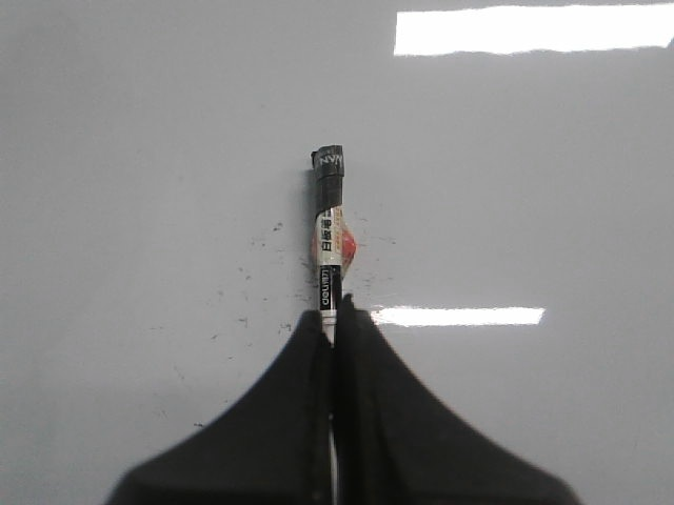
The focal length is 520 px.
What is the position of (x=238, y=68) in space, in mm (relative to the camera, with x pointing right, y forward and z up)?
(-73, 380, 118)

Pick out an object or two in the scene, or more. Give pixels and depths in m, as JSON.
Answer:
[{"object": "whiteboard", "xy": [127, 158], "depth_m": 0.365}]

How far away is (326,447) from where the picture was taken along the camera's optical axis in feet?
0.248

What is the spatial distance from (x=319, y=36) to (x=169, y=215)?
0.172 meters

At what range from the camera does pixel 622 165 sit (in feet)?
1.202

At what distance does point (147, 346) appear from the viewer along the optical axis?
13.29 inches

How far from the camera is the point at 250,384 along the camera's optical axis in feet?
1.093

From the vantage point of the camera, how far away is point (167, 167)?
14.33 inches

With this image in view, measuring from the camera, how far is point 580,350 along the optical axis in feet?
1.113

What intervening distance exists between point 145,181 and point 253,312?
0.392 feet

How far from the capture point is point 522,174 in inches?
14.37

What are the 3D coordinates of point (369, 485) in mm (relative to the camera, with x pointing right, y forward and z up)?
(4, 67, -33)

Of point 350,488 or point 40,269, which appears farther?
point 40,269

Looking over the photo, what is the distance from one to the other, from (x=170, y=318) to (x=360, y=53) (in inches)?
9.14

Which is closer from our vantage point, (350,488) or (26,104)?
(350,488)

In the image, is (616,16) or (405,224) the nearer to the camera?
(405,224)

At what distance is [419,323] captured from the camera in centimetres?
34.2

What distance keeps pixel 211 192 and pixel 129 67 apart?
0.113 m
